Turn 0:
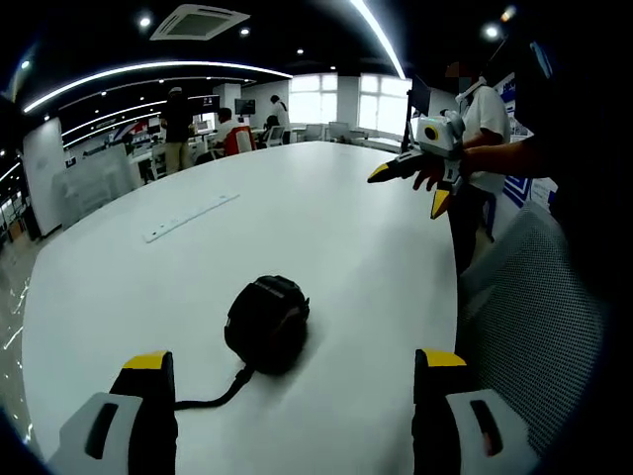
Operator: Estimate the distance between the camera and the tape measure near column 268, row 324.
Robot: Roughly 160 mm.
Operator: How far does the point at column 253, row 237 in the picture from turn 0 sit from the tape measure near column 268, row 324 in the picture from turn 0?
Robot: Roughly 254 mm.
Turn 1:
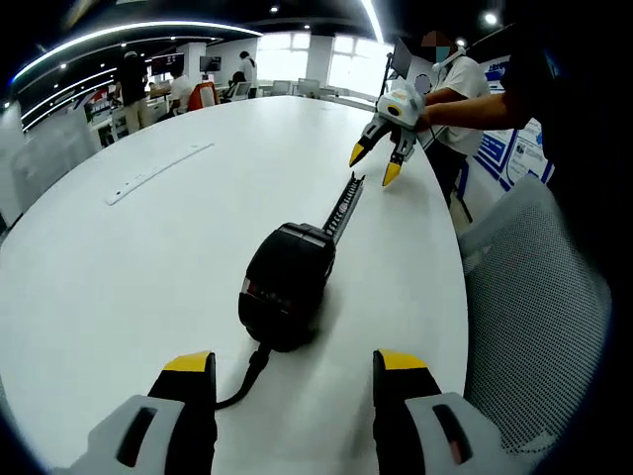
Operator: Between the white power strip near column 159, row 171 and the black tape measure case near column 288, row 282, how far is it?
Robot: Roughly 408 mm.
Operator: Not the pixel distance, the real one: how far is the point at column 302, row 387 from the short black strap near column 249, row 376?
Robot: Roughly 41 mm.
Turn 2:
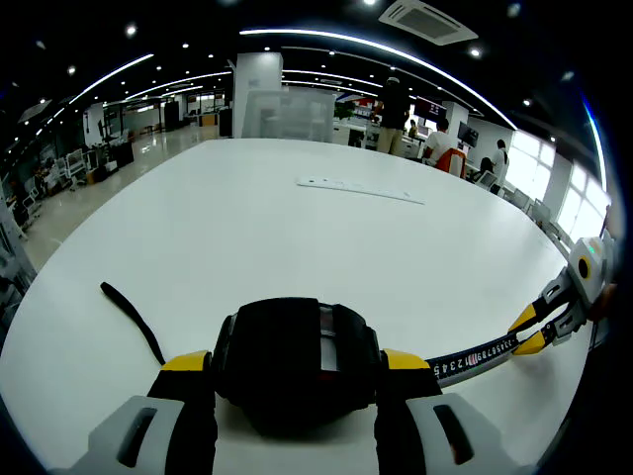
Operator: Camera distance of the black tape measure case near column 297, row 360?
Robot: Roughly 66 mm.
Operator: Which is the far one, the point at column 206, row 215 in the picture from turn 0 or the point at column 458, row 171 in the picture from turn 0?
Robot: The point at column 206, row 215 in the picture from turn 0.
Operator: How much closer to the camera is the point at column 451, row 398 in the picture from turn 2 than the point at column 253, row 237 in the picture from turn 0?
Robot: 339 mm.
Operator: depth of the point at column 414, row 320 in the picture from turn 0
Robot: Roughly 240 mm.
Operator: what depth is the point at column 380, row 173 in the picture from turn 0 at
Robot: Roughly 332 mm.
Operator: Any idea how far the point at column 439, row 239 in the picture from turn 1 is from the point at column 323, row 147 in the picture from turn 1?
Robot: Roughly 346 mm.
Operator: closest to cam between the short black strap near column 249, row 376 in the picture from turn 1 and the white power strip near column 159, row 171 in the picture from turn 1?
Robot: The short black strap.
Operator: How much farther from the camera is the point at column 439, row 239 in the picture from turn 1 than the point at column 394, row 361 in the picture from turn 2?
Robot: 201 mm.
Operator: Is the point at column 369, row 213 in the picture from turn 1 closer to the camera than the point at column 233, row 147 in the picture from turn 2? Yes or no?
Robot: Yes.
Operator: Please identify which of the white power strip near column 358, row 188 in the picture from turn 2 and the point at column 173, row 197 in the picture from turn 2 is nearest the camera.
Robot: The point at column 173, row 197 in the picture from turn 2.
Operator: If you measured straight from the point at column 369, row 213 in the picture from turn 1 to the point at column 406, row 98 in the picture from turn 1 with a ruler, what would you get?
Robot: Roughly 219 mm.
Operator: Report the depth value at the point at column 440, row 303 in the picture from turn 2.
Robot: Roughly 197 mm.
